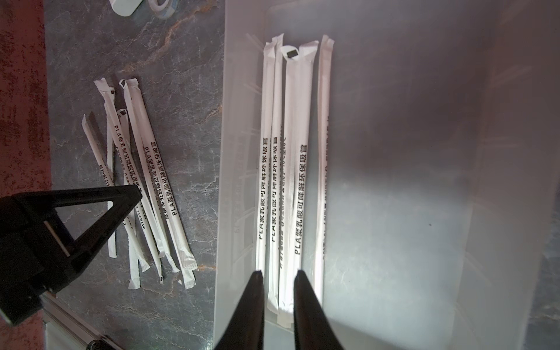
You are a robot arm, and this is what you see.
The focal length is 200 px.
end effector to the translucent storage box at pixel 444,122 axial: 7 cm
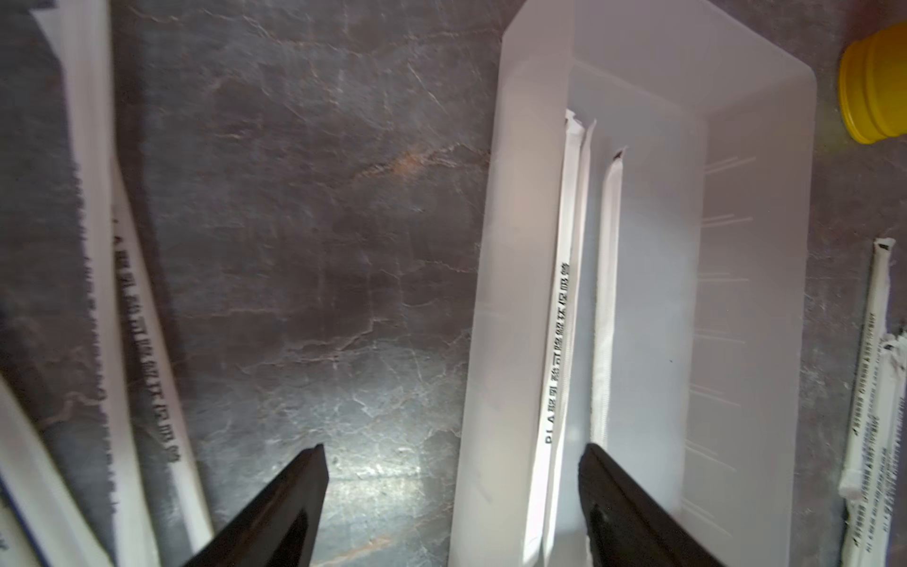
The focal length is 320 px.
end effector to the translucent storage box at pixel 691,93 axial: 17 cm
